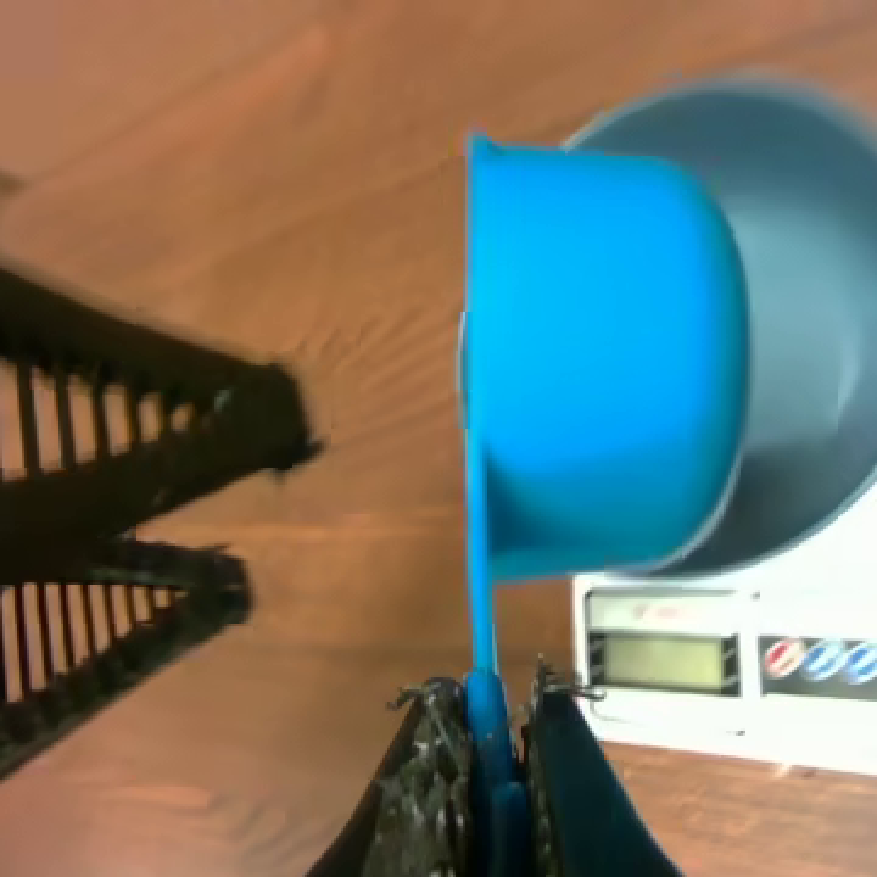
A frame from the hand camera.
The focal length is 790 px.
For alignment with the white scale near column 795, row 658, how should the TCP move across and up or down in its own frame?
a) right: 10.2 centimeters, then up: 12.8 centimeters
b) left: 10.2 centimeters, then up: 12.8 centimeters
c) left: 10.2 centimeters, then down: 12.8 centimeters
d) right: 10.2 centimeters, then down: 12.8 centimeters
d)
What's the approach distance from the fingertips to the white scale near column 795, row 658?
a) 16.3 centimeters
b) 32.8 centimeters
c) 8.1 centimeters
a)
